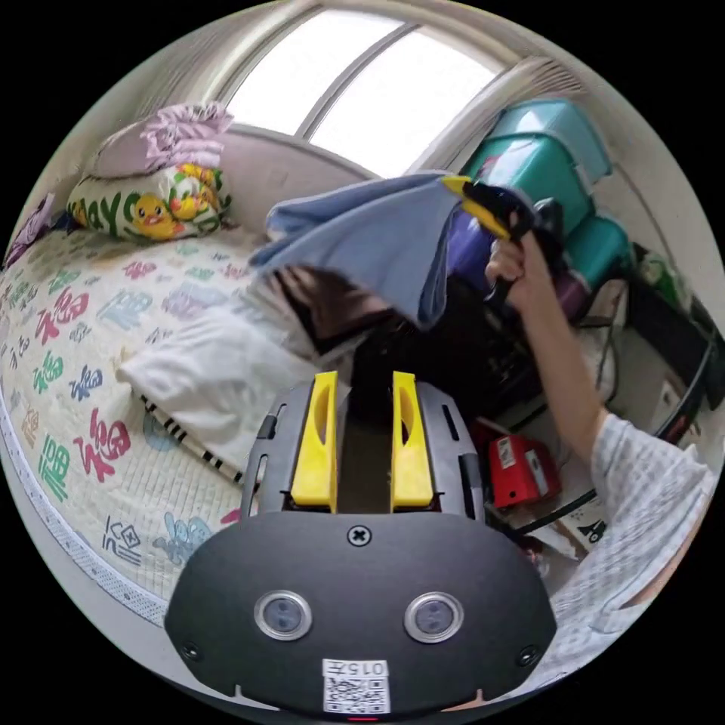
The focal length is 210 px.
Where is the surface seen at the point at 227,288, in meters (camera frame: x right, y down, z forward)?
(-0.488, -0.284, 0.616)

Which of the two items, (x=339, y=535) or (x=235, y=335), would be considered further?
(x=235, y=335)

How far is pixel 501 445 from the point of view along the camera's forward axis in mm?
772

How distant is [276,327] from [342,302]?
0.194 meters

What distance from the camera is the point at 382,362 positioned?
76.2cm

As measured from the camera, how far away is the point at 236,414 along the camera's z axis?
32.4cm

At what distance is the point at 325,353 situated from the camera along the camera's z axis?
2.189 feet

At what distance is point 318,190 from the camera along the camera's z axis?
0.949m

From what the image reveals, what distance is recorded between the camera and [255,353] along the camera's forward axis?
0.418m

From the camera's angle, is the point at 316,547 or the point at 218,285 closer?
the point at 316,547

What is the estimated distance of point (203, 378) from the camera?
0.314 m

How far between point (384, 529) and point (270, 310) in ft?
2.013

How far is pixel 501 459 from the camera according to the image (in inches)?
29.21

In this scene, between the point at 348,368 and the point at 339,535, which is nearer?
the point at 339,535

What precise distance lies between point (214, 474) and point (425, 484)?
345 millimetres

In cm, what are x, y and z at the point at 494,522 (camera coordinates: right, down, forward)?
(53.8, 64.4, 65.2)

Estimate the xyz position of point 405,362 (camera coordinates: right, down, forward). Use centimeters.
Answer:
(14.1, -2.3, 75.1)

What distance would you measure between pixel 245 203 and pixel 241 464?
148.1 centimetres

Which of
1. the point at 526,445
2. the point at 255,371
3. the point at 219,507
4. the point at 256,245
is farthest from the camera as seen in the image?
the point at 256,245

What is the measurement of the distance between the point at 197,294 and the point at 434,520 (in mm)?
773

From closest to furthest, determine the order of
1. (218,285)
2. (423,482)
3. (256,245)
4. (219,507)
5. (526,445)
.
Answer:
1. (423,482)
2. (219,507)
3. (218,285)
4. (526,445)
5. (256,245)

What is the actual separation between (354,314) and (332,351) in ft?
0.500

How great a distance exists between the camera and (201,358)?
323 mm
